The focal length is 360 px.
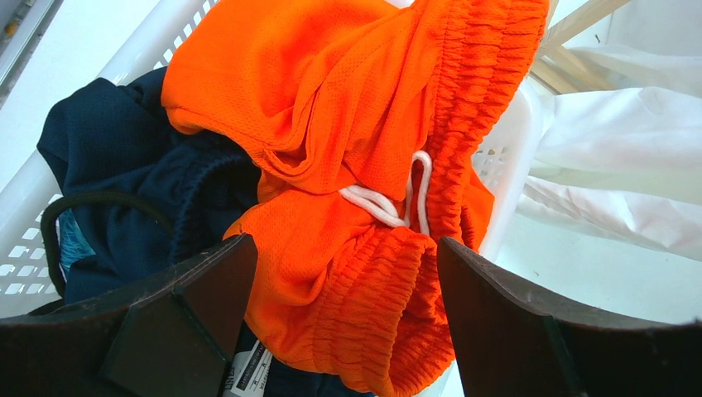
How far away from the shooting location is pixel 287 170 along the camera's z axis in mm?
160

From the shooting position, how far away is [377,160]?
0.651 ft

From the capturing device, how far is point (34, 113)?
10.57 inches

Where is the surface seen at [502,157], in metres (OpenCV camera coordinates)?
(0.116, -0.036, 0.285)

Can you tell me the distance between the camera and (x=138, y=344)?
0.072m

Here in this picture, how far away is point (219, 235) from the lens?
197mm

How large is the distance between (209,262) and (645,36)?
2.107 ft

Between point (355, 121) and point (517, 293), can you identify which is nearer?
point (517, 293)

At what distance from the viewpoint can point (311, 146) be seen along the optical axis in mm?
166

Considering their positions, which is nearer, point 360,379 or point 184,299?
point 184,299

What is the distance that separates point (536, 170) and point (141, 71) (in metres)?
0.320

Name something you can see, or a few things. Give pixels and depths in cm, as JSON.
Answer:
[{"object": "white drawstring", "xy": [389, 203], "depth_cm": 20.7}]

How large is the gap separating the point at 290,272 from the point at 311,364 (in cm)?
4.7

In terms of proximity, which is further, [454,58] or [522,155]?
[522,155]

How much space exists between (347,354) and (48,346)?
13.0cm

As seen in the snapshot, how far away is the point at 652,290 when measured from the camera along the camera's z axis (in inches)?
17.52

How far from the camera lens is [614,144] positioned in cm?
27.4

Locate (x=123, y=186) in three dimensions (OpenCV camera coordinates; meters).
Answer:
(-0.121, -0.008, 0.185)
